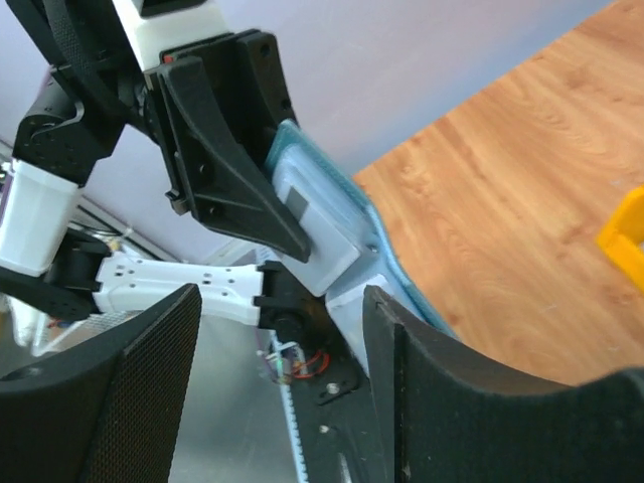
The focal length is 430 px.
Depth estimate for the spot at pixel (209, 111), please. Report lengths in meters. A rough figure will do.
About 0.22 meters
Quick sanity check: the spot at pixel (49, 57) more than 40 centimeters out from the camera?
No
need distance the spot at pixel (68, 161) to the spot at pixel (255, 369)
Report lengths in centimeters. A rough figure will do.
About 44 centimeters
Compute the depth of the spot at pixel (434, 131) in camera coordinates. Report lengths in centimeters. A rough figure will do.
About 74 centimeters
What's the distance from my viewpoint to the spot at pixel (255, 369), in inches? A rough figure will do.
About 26 inches
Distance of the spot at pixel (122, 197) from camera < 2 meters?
Yes
